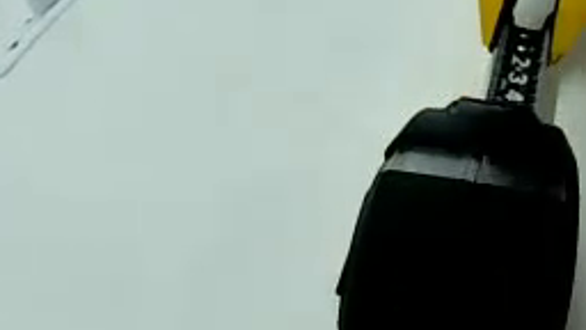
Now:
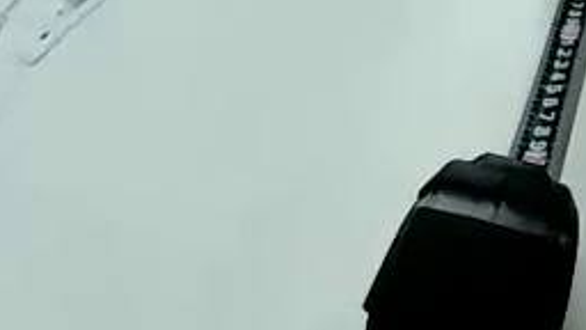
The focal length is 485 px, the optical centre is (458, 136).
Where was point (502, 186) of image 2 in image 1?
[482, 135]
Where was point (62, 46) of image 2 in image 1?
[32, 55]
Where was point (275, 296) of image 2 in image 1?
[255, 285]
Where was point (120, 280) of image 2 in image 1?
[96, 284]
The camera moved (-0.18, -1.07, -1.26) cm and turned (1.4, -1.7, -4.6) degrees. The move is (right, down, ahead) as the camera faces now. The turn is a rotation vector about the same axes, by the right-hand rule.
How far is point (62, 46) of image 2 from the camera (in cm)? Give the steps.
In image 1: (32, 55)
Lens distortion: too large to triangulate
Depth ~ 29.0 cm
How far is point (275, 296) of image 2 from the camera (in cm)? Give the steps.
In image 1: (255, 285)
Lens distortion: too large to triangulate
Depth ~ 17.6 cm
